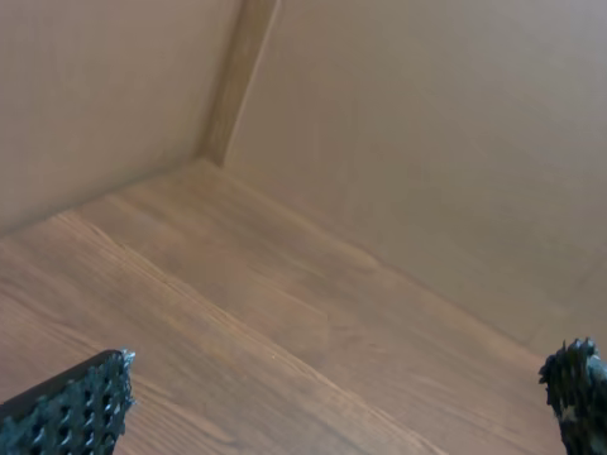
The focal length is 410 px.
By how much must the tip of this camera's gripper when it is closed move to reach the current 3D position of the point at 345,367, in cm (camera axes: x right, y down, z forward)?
(6.4, 19.0, 56.1)

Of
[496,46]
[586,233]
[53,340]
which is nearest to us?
[53,340]

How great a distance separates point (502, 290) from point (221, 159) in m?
0.711

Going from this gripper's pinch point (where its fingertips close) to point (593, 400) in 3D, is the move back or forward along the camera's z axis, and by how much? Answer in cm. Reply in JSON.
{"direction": "back", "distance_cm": 2.0}

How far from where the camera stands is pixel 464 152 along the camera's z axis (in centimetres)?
78.5

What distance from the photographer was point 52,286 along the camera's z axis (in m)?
0.594

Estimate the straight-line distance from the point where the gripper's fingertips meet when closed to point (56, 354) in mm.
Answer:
538

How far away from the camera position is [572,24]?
0.646 m

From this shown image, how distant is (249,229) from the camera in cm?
86.2

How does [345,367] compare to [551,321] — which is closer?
[345,367]

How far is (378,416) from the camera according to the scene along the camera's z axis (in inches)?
23.71

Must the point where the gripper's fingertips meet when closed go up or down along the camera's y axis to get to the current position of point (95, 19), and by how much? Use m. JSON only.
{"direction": "up", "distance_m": 0.326}

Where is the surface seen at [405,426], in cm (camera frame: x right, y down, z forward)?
(15.3, 29.8, 60.3)

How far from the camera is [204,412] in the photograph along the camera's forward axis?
52.1cm

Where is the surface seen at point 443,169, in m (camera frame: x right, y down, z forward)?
(0.283, -0.116, 0.815)

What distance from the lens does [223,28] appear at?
0.859 m

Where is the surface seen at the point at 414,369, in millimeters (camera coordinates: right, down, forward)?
(193, 247, 702)

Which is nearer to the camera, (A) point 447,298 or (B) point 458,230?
(B) point 458,230

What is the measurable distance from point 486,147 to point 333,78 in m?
0.333

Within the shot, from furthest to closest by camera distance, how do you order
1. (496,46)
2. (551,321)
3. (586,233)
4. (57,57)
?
1. (551,321)
2. (586,233)
3. (496,46)
4. (57,57)

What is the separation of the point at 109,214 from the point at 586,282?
3.009ft

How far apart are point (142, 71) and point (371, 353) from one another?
2.048ft

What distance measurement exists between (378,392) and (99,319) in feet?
1.387

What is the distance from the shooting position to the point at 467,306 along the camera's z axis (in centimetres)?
89.8

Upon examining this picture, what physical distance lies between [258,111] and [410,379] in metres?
0.639

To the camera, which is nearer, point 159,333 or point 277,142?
point 159,333

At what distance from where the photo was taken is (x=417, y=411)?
0.632m
